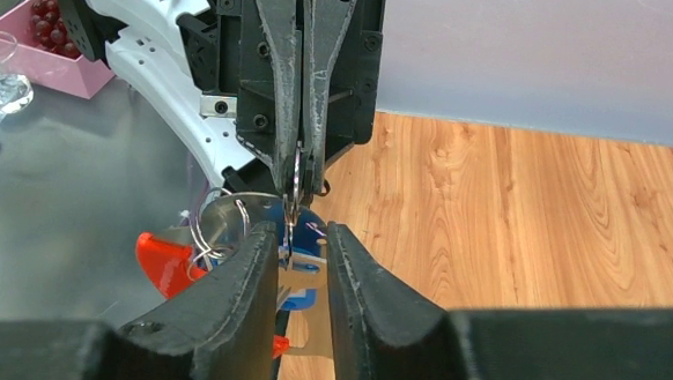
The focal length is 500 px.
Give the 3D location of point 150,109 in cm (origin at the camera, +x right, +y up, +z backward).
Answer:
(-27.6, 12.0, -71.7)

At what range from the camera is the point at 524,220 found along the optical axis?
64.2 centimetres

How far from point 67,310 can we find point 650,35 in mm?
786

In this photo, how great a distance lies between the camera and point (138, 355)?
1.59 inches

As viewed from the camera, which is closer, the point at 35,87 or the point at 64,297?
the point at 64,297

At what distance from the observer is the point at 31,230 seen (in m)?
0.584

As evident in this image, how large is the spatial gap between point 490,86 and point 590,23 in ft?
0.494

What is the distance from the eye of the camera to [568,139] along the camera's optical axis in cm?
73.1

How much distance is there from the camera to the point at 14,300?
529 mm

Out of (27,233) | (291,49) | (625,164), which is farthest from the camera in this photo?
(625,164)

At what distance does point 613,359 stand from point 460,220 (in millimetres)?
619

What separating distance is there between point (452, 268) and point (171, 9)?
0.415 metres

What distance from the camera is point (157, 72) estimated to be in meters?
0.485

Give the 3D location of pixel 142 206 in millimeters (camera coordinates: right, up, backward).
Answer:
(-246, -21, -616)

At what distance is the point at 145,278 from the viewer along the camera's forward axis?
55.6cm

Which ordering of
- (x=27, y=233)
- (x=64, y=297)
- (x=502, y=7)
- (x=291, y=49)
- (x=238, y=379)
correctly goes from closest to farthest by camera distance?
1. (x=238, y=379)
2. (x=291, y=49)
3. (x=64, y=297)
4. (x=27, y=233)
5. (x=502, y=7)

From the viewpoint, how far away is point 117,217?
23.71 inches

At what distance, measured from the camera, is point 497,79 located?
73.9cm

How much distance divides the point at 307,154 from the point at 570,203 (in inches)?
23.69

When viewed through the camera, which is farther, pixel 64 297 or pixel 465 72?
pixel 465 72

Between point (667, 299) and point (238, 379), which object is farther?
point (667, 299)

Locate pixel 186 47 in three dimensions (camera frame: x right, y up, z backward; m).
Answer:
(-0.109, 0.103, -0.350)

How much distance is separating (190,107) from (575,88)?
21.86 inches
